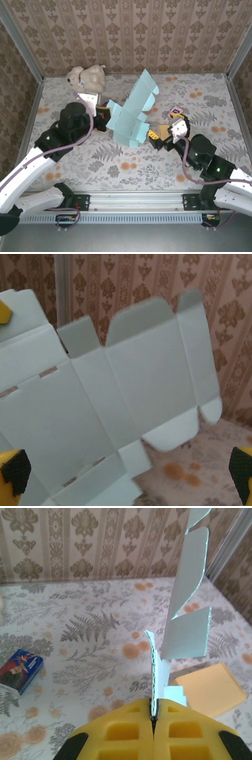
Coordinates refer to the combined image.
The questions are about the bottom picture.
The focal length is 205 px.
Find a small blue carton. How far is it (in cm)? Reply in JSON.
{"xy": [17, 669], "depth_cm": 36.6}
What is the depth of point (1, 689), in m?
0.365
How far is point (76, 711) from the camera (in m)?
0.381
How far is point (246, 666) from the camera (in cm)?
59.8
